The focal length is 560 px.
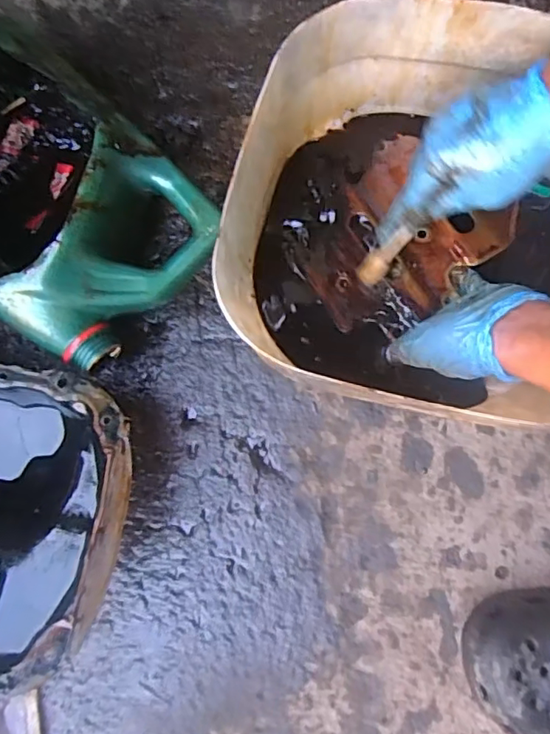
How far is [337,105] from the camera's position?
0.48 m

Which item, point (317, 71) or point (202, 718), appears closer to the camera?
point (317, 71)

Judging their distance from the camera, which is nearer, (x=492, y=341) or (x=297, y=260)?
(x=492, y=341)

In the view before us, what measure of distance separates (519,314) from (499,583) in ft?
0.84

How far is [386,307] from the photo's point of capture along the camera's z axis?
48.1cm

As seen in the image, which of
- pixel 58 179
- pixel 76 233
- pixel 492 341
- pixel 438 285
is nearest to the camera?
pixel 492 341

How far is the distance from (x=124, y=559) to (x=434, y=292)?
0.35 meters

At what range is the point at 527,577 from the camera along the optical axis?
0.50 meters

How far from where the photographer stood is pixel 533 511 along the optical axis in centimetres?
50.4

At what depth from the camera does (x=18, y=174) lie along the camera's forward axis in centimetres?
53.4

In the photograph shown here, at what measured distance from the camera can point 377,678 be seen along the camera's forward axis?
50.3 centimetres

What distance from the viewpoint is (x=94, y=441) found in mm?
448

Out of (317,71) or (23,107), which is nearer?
(317,71)

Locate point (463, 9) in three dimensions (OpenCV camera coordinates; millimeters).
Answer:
(133, -254, 362)

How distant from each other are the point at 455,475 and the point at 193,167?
378mm

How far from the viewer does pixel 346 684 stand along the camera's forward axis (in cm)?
50.4

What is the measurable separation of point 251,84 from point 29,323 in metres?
0.32

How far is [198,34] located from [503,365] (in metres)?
0.45

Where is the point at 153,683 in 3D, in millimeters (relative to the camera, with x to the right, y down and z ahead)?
(-101, 258, 513)

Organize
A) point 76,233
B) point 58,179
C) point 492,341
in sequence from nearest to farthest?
point 492,341 → point 76,233 → point 58,179

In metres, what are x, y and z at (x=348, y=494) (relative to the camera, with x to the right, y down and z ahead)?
(0.066, 0.108, 0.513)

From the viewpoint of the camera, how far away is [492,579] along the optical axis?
0.50 meters

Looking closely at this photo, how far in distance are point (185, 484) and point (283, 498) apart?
88 mm
